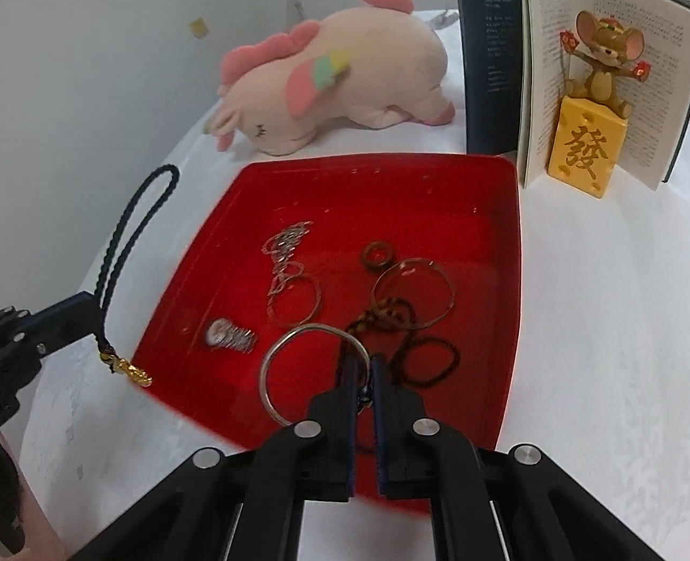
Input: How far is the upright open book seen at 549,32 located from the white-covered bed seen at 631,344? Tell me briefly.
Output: 24.3 cm
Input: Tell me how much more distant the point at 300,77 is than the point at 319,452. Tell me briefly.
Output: Just about 22.2 cm.
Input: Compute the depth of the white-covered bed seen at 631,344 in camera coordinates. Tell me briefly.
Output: The depth is 16.5 cm.
